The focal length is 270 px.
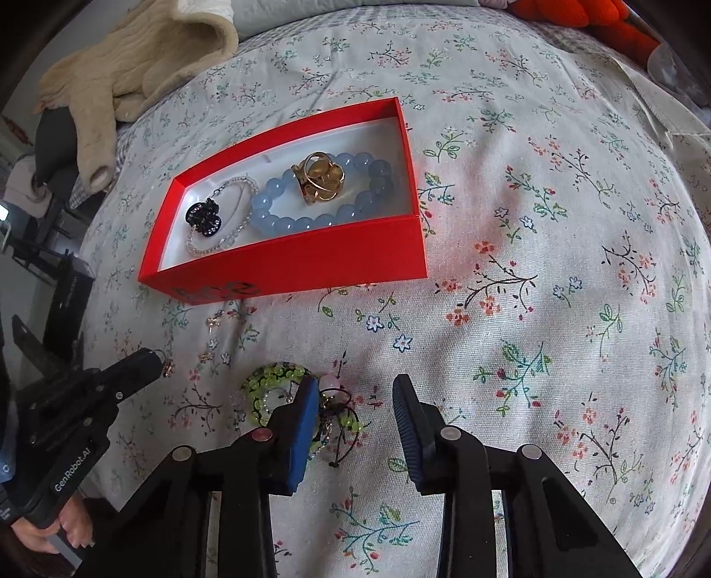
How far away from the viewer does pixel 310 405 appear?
0.095 meters

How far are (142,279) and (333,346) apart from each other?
133 millimetres

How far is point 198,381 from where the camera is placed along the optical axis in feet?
0.564

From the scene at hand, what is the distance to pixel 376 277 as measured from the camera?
14.4 centimetres

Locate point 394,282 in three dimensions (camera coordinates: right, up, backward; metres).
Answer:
(0.020, 0.017, -0.148)

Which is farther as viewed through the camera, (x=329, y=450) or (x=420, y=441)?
(x=329, y=450)

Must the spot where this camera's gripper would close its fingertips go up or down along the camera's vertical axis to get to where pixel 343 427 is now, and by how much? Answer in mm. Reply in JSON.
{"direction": "down", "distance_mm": 23}

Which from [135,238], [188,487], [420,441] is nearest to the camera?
[188,487]

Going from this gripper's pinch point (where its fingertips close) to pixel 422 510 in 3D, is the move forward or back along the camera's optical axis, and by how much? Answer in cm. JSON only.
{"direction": "back", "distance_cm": 2.3}

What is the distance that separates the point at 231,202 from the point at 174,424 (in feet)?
0.555

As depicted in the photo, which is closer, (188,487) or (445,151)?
(188,487)

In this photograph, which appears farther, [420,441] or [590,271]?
[590,271]

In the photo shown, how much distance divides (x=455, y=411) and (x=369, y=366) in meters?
0.050

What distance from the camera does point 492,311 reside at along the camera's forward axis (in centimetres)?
13.0

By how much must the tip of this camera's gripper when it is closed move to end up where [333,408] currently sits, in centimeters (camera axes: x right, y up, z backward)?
(-1.3, -1.4, -0.8)

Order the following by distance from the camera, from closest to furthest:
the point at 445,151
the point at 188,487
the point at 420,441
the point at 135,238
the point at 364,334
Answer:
the point at 188,487 < the point at 420,441 < the point at 364,334 < the point at 445,151 < the point at 135,238

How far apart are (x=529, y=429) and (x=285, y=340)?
14.4 centimetres

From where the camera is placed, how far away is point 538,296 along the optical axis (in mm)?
128

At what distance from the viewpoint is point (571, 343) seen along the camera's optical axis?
0.115 metres

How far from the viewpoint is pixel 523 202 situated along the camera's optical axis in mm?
141

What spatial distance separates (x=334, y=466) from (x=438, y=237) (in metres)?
0.139

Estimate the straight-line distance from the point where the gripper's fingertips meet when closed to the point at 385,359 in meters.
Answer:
0.022

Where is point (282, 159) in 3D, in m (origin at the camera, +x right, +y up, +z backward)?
(-0.048, 0.099, -0.152)

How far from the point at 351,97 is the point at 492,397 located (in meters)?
0.276

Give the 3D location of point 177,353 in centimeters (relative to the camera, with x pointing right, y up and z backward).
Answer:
(-14.2, -3.2, -18.3)

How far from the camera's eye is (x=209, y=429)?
0.519 feet

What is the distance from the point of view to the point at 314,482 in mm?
125
